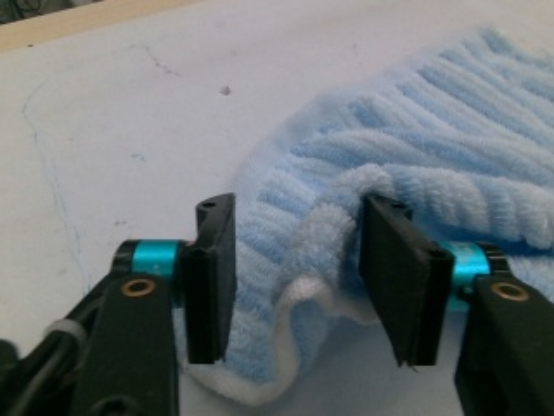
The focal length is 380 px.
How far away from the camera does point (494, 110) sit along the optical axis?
0.18 metres

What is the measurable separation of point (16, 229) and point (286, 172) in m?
0.11

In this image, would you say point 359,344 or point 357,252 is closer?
point 357,252

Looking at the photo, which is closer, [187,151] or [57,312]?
[57,312]

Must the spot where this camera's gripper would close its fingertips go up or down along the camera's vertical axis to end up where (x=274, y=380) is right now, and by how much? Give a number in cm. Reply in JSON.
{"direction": "down", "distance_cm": 3.4}

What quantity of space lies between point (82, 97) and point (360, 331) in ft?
0.56

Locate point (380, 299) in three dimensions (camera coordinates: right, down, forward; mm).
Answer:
(24, 22, 90)

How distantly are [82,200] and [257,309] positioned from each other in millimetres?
93

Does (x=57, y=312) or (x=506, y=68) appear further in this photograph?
(x=506, y=68)

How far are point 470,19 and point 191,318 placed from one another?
0.862 feet

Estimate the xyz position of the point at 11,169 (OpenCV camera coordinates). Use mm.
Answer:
(-116, -17, 158)

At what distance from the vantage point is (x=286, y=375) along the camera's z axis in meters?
0.09

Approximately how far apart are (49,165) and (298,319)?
0.439ft

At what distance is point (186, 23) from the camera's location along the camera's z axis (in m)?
0.23

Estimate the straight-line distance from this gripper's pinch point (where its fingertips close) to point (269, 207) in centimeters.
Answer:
2.5

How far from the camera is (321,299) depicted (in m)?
0.09

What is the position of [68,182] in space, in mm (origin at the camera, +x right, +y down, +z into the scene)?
(-88, -11, 155)

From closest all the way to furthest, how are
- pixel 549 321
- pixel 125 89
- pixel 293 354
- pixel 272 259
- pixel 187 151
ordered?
pixel 549 321, pixel 293 354, pixel 272 259, pixel 187 151, pixel 125 89

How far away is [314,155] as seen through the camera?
159 mm

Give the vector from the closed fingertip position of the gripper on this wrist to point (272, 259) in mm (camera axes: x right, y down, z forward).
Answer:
(-7, 8, 4)

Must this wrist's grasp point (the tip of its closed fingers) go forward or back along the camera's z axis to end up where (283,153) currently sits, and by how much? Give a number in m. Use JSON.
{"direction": "forward", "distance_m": 0.051}

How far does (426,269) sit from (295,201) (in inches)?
2.74

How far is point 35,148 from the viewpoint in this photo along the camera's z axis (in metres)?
0.17

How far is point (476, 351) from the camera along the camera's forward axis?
0.225ft

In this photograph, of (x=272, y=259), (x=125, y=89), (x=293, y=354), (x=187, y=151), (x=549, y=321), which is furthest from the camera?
(x=125, y=89)

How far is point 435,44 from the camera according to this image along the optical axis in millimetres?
226

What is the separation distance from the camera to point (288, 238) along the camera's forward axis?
122mm
